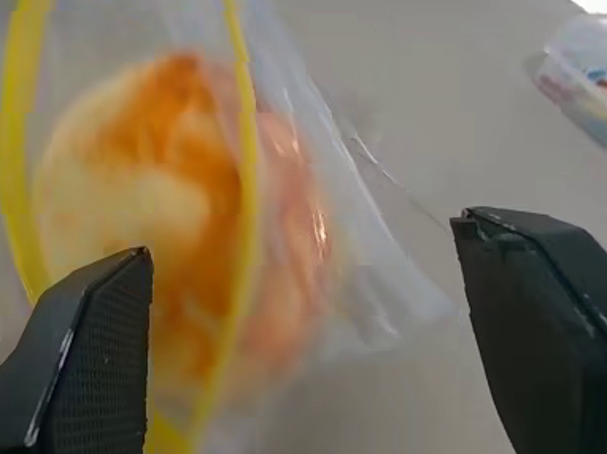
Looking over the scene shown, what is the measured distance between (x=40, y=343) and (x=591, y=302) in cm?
6.0

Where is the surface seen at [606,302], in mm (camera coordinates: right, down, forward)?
(32, 8, 69)

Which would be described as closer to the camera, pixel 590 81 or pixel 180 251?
pixel 180 251

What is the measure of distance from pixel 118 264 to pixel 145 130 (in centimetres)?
3.3

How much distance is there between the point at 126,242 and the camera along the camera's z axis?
4.50 inches

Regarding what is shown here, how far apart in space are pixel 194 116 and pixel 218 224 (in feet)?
0.07

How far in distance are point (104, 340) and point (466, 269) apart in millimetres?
55

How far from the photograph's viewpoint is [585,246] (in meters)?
0.08

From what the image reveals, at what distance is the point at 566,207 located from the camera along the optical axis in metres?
0.31

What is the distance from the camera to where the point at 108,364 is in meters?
0.08

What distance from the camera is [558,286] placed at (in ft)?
0.24

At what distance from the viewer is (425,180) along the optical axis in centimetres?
26.0

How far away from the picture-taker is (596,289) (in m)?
0.07

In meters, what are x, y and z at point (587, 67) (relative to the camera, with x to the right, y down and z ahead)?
(0.178, -0.101, 0.404)

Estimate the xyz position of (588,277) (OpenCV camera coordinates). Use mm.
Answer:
(31, 5, 73)

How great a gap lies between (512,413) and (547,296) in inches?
0.81

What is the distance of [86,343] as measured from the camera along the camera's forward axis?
72mm

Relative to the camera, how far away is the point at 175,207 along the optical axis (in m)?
0.11

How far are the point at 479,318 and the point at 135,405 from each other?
51mm

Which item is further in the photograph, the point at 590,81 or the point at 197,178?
the point at 590,81

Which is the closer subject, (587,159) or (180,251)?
(180,251)
